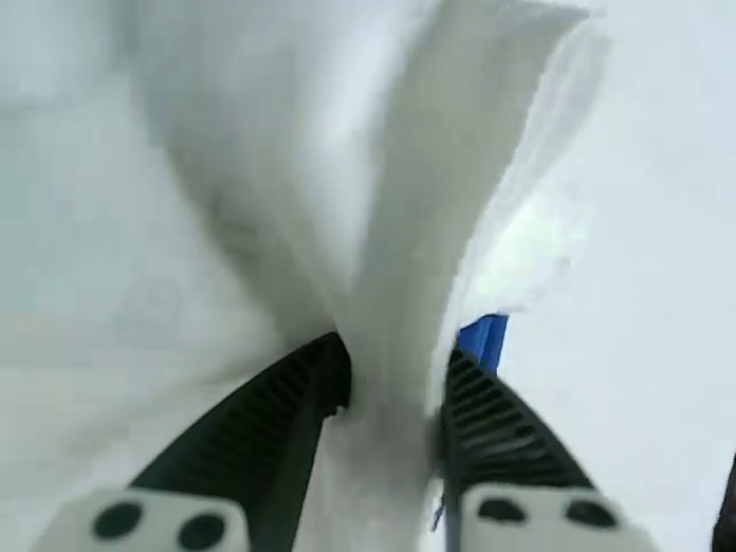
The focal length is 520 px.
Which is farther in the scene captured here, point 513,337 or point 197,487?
point 513,337

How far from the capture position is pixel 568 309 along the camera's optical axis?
26.2cm

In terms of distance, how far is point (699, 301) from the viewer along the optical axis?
297 millimetres

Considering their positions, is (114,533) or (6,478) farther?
(6,478)

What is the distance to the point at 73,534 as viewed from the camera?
69mm

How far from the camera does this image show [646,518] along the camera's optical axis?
29.9 cm

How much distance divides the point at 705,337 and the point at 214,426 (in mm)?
301

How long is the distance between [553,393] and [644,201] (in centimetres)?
11.1

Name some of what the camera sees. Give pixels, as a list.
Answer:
- white shirt (403,230)

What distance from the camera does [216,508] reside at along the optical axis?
0.243 feet

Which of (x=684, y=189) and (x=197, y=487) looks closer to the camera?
(x=197, y=487)

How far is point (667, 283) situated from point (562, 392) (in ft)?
0.28

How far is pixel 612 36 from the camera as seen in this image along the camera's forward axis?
25.2 cm

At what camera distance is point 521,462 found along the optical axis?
89 millimetres

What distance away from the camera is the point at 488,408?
0.10 metres

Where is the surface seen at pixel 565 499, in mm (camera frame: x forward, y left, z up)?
(78, -28, -34)

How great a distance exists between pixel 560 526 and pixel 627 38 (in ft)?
0.85

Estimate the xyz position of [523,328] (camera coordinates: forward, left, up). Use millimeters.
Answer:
(253, -70, -25)
